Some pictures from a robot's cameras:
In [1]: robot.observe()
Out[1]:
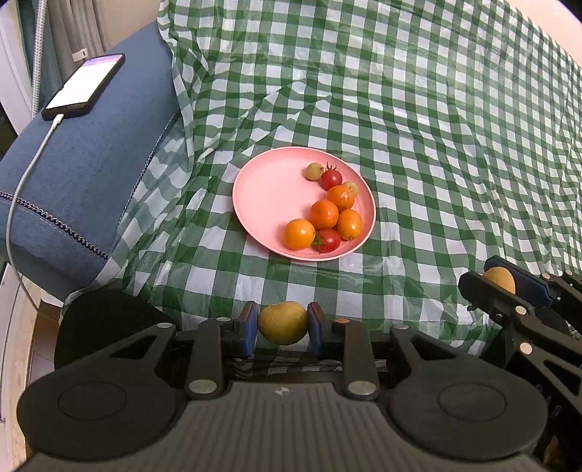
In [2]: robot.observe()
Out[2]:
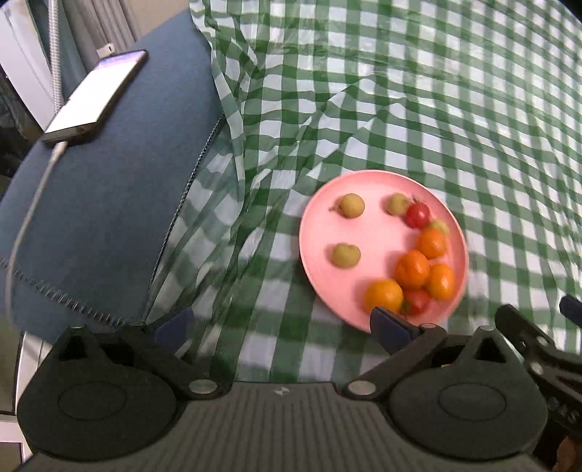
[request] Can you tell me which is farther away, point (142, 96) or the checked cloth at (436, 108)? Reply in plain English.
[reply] The checked cloth at (436, 108) is deeper.
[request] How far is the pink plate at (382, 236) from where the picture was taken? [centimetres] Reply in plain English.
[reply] About 30 cm from the camera.
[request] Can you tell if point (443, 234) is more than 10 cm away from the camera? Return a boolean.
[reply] True
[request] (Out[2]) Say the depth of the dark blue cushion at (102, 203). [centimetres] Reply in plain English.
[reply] The camera is 18 cm from the dark blue cushion at (102, 203).
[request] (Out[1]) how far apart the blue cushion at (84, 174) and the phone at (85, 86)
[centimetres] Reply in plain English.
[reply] Somewhere around 14 cm.
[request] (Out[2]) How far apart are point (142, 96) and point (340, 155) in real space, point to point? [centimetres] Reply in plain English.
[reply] Estimated: 27 cm.
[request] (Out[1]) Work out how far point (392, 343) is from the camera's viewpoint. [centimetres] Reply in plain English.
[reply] About 9 cm.
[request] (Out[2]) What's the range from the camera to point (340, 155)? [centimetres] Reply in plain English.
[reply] Its depth is about 36 cm.
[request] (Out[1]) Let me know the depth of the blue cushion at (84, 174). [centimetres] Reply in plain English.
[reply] 22 cm from the camera.
